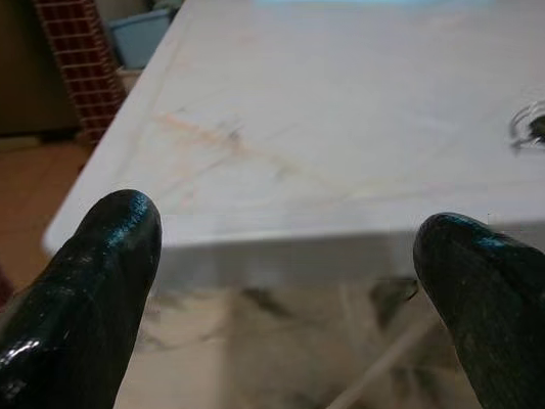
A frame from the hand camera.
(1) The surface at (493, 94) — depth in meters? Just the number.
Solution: 0.368
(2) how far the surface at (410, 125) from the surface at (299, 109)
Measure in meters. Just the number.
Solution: 0.099
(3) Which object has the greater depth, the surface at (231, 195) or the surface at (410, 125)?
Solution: surface at (410, 125)
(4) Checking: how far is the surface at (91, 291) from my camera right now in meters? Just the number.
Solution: 0.064
